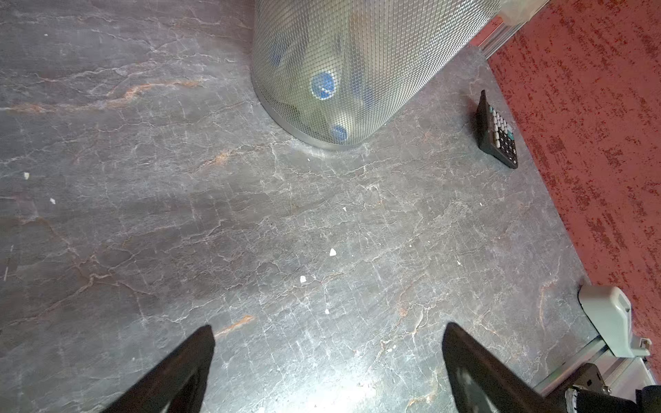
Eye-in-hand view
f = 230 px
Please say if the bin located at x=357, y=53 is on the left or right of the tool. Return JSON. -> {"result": "right"}
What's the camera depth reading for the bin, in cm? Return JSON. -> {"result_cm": 20.7}
